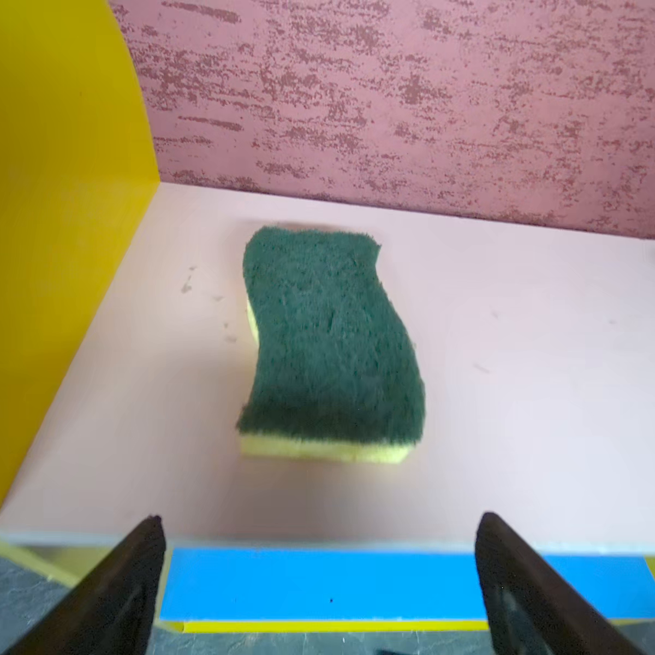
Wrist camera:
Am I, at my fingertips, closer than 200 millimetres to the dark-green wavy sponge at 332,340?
yes
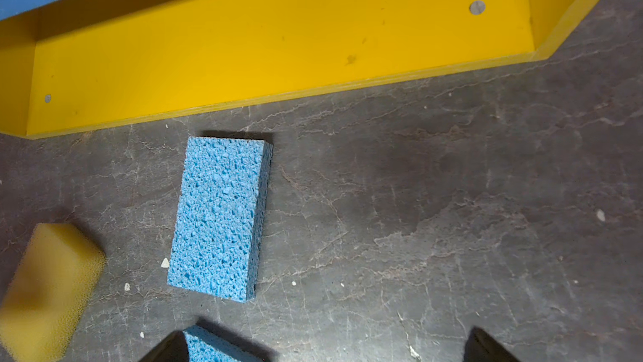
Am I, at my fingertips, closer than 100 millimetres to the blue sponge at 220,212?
no
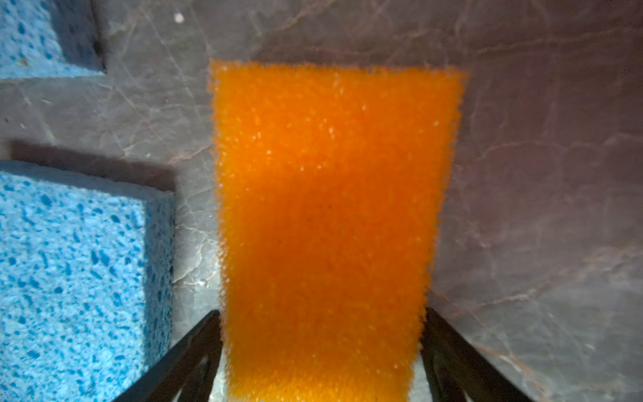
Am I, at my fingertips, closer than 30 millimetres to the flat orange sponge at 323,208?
no
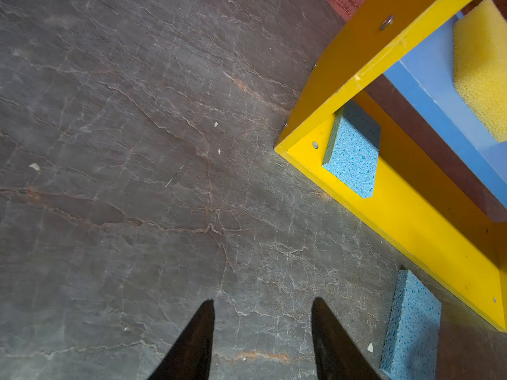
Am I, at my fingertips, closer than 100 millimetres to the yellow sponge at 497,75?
no
